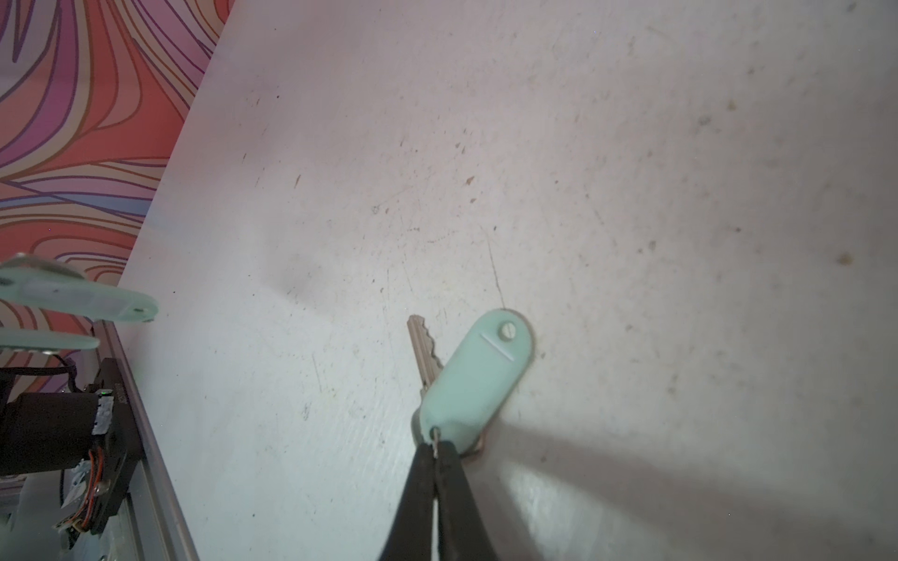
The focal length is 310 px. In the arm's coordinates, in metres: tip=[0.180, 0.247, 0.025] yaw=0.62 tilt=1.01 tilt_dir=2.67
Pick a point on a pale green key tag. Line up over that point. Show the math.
Pale green key tag: pixel (481, 372)
Going straight down, the gripper lands at: (454, 454)
Error right in the picture ≈ 0.015 m
Error up in the picture ≈ 0.024 m
Picture right, in the arm's axes = (cos(yaw), sin(yaw)) = (cos(0.62), sin(0.62)) = (0.814, 0.581)
Picture up, in the arm's axes = (-sin(yaw), cos(yaw)) = (-0.581, 0.814)
Move = error right · picture right + error up · picture up = 0.015 · (0.814, 0.581) + 0.024 · (-0.581, 0.814) = (-0.002, 0.028) m
Goal = tip + move = (0.180, 0.247) + (-0.002, 0.028) = (0.178, 0.275) m
Distance to move = √((-0.002)² + 0.028²) = 0.028 m
Already lined up (within 0.02 m)? 0.028 ≥ 0.02, so no
